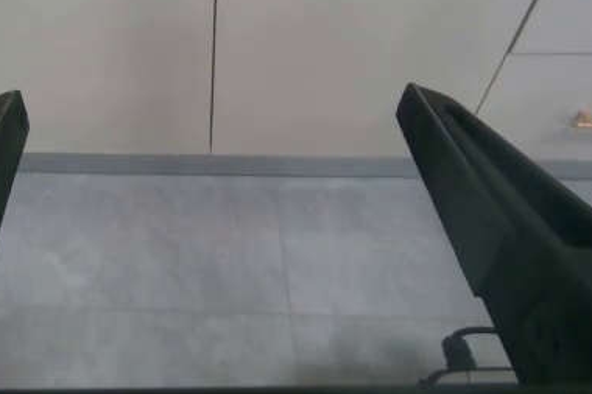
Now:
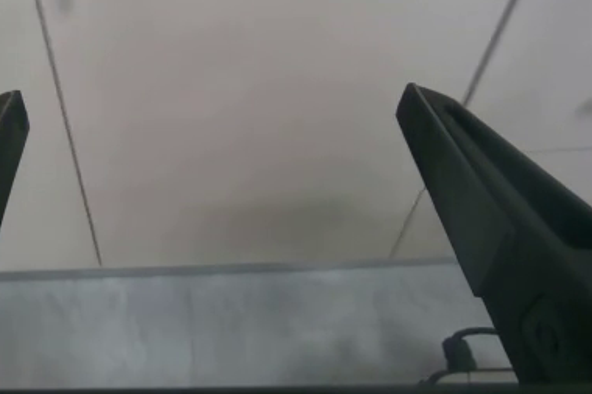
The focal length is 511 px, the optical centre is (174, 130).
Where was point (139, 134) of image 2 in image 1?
[269, 24]
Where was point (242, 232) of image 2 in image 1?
[331, 124]
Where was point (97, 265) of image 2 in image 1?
[205, 150]
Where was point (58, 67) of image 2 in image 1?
out of view
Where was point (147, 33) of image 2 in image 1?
out of view
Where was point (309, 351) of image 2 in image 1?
[375, 236]
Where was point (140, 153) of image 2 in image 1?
[267, 41]
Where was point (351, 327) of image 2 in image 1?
[410, 221]
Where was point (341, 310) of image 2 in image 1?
[402, 209]
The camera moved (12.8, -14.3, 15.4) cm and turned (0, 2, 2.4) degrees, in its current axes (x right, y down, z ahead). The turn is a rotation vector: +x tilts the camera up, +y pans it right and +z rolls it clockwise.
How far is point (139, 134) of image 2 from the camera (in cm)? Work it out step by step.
In image 1: (269, 24)
Lens distortion: small
With the camera's turn undone = (269, 24) rotated by (0, -2, -2.4) degrees = (246, 21)
Disparity in y = 21 − 134 = -113 px
Pixels from centre = 21 − 130 = -109 px
Depth = (focal length × move down − pixels from centre × move ahead) ÷ disparity = (511 × (-14.3) − (-109) × 15.4) ÷ (-113) = (-7307.3 − (-1678.6)) ÷ (-113) = -5628.7 ÷ (-113) = 49.8 cm
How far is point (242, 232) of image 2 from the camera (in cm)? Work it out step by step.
In image 1: (331, 124)
Lens distortion: small
With the camera's turn undone = (331, 124) rotated by (0, -2, -2.4) degrees = (311, 118)
Disparity in y = 118 − 232 = -114 px
Pixels from centre = 118 − 130 = -12 px
Depth = (focal length × move down − pixels from centre × move ahead) ÷ disparity = (511 × (-14.3) − (-12) × 15.4) ÷ (-114) = (-7307.3 − (-184.8)) ÷ (-114) = -7122.5 ÷ (-114) = 62.5 cm
